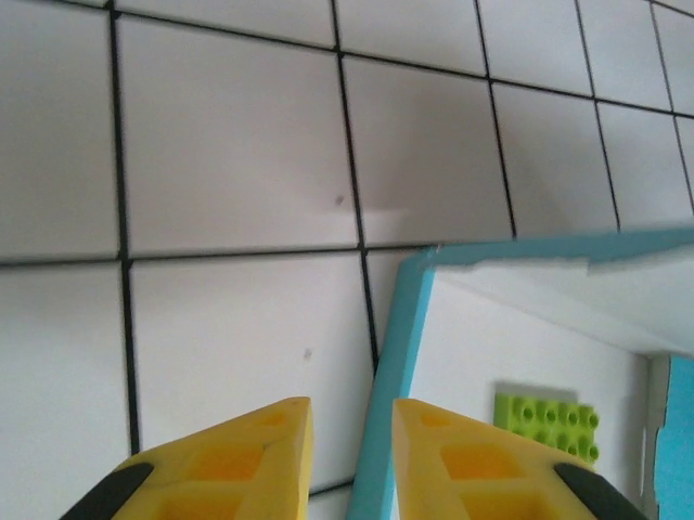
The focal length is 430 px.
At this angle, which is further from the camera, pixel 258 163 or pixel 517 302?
pixel 517 302

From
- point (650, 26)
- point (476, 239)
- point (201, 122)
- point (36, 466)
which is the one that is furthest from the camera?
point (650, 26)

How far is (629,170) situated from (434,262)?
21.4cm

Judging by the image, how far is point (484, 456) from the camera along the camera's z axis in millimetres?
70

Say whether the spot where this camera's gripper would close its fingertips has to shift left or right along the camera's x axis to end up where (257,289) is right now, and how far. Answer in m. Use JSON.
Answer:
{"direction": "left", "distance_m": 0.038}

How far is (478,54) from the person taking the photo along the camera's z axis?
25.6 centimetres

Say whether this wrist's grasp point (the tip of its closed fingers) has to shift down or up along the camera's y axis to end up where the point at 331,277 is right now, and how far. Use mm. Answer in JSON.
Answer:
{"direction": "up", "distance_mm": 27}

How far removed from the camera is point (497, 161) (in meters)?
0.25

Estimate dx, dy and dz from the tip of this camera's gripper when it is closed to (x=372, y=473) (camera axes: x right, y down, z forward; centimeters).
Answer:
(1.0, 5.3, 8.2)

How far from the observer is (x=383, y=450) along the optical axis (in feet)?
0.58

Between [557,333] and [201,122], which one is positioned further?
[557,333]

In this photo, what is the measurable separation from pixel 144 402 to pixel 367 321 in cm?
9.6

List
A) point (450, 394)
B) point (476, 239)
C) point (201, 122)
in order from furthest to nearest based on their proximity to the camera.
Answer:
point (476, 239)
point (450, 394)
point (201, 122)

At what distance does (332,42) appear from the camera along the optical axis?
0.695 ft

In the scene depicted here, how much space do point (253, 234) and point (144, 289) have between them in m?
0.05

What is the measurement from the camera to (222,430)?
75 mm

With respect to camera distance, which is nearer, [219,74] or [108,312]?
[108,312]

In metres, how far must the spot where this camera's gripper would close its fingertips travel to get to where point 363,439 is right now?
0.10

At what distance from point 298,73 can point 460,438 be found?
181 millimetres

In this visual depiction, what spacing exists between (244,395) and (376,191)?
0.11m

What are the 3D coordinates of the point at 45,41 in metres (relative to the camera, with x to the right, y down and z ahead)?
(-0.111, -0.082, 0.157)

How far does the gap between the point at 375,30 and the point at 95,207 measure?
0.536 ft

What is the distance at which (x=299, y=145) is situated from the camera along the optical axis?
0.20 m

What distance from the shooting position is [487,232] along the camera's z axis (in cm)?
23.7

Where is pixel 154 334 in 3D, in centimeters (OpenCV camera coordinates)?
(-7.1, 2.7, 15.8)

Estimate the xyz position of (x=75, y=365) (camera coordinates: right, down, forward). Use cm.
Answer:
(-9.3, 3.6, 14.6)

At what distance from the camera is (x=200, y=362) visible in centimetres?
16.4
